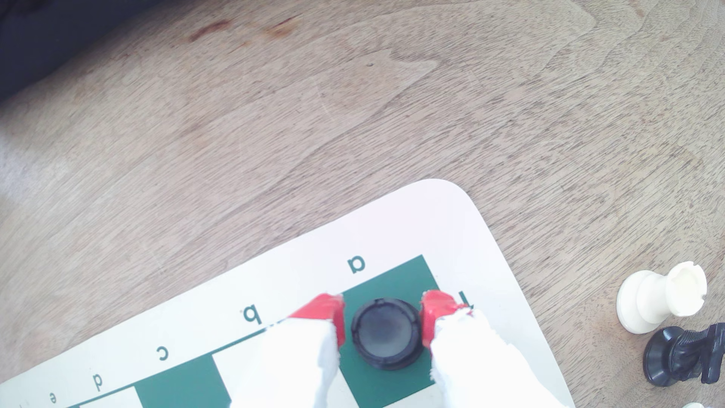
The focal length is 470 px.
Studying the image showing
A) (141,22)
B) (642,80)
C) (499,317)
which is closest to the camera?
(499,317)

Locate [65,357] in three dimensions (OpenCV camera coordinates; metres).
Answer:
(-0.130, 0.060, 0.138)

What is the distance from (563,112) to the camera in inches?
6.06

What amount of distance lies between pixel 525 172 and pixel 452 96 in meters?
0.04

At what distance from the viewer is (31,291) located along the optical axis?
148mm

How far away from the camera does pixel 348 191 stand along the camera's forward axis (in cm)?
15.0

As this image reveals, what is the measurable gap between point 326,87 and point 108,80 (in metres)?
0.11

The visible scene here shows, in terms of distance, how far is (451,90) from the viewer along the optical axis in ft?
0.52

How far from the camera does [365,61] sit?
0.17 metres

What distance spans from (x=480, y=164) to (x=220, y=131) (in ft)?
0.31

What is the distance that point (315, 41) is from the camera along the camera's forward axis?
17.0 centimetres

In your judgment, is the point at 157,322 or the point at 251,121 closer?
the point at 157,322

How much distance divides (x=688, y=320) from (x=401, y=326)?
107 millimetres

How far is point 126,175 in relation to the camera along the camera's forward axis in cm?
15.9

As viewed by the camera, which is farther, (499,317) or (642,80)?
(642,80)

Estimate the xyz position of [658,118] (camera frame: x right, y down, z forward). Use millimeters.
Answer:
(111, -38, 151)

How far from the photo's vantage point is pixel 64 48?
6.37 inches

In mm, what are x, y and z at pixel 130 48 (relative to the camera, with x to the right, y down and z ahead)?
(-121, -80, 180)

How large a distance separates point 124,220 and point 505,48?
0.526 ft

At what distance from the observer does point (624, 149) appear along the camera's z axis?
148 mm

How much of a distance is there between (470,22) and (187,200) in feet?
0.42

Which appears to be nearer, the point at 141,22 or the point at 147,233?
the point at 147,233

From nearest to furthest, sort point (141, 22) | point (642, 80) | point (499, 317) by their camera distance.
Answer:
point (499, 317) < point (642, 80) < point (141, 22)
